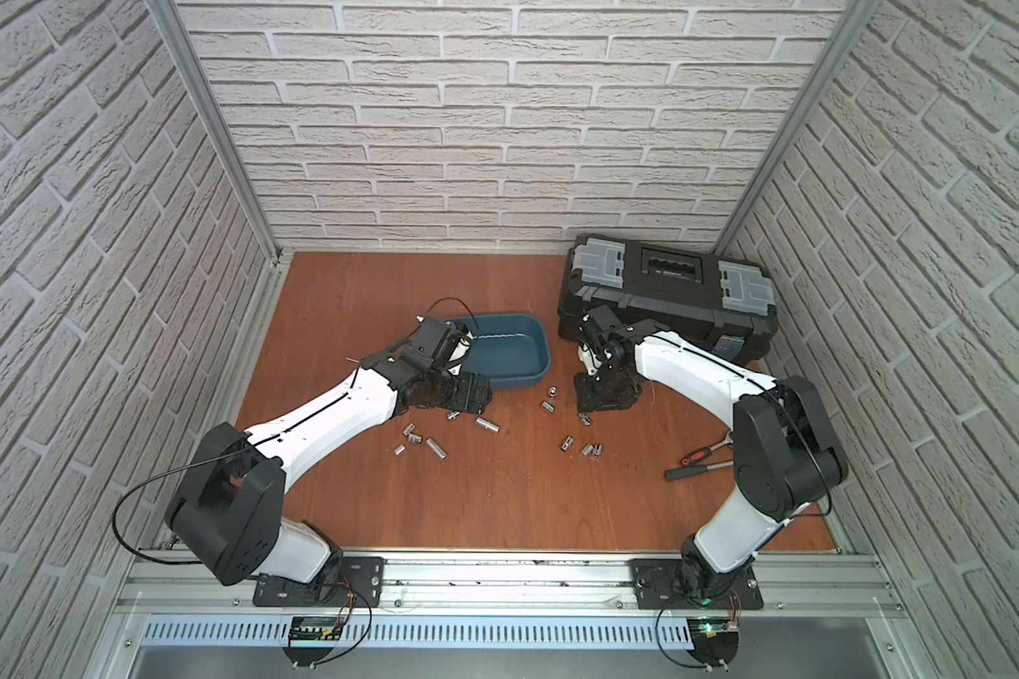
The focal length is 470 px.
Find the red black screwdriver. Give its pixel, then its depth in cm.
(695, 463), 87.6 cm
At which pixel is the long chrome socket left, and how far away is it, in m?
(433, 445), 0.897 m
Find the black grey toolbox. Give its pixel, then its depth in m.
(710, 297), 0.912 m
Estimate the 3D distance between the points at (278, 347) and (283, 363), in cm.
4.5
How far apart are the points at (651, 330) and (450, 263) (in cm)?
64.2
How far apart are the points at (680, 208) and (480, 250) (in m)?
0.514
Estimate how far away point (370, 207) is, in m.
1.160
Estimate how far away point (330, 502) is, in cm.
83.8
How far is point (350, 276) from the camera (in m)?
1.191
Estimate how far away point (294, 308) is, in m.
1.117
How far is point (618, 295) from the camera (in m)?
0.922
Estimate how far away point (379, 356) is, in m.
0.631
